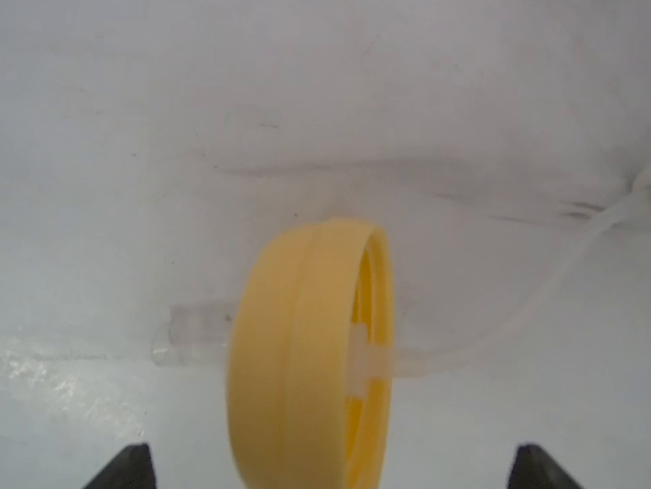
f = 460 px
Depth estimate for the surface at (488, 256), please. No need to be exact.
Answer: 14 centimeters.
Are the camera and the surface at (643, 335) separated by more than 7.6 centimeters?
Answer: Yes.
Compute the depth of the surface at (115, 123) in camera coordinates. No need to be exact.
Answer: 11 centimeters.
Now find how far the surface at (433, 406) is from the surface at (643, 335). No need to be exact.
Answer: 8 centimeters.
